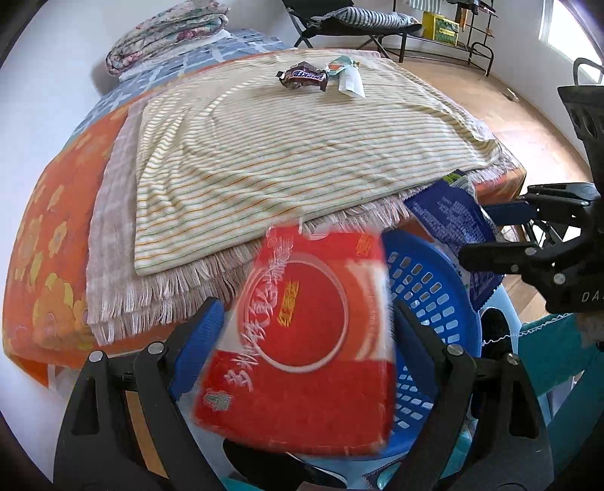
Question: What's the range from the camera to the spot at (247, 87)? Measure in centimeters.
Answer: Close to 33 cm.

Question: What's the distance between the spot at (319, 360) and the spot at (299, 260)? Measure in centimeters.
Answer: Around 4 cm, point to point.

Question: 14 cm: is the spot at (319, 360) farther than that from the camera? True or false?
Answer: false

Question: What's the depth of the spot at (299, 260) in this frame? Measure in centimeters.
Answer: I'd estimate 10 cm.

